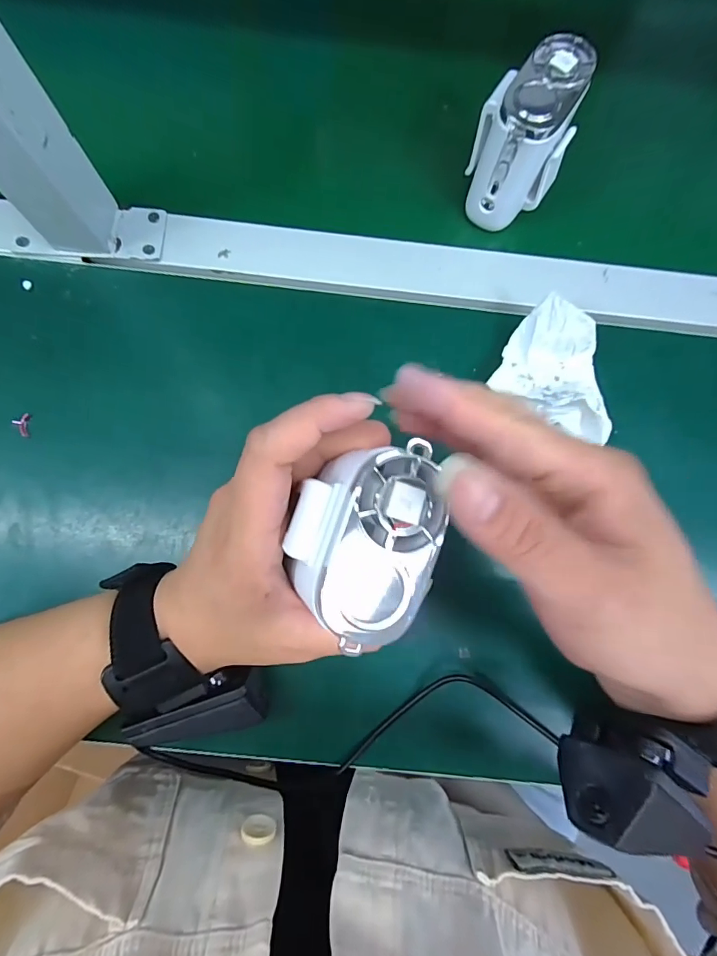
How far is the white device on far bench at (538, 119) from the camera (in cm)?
28.4
